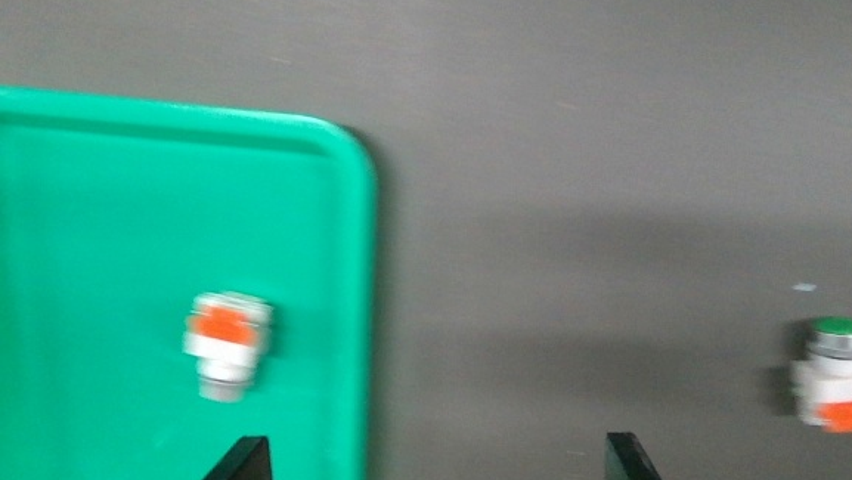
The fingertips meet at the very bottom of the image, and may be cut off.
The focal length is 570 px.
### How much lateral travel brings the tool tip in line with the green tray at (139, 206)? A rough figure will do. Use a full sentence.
I need to move sideways to line up with the green tray at (139, 206), and the move is 20 cm left.

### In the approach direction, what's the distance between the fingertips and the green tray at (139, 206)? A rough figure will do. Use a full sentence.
The along-axis distance from the fingertips to the green tray at (139, 206) works out to 20 cm.

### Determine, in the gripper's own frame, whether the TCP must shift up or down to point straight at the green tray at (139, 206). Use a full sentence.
For pointing at the green tray at (139, 206), the required vertical shift in the gripper's frame is up.

